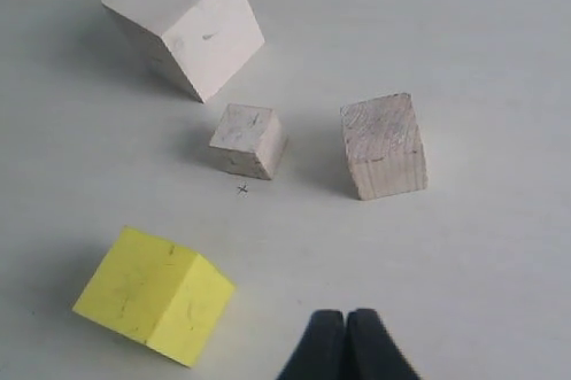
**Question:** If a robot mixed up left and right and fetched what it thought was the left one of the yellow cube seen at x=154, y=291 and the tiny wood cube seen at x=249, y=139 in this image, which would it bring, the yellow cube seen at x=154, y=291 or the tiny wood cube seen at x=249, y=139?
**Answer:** the tiny wood cube

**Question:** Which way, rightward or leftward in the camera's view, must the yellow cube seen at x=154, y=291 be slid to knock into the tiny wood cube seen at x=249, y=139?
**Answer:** rightward

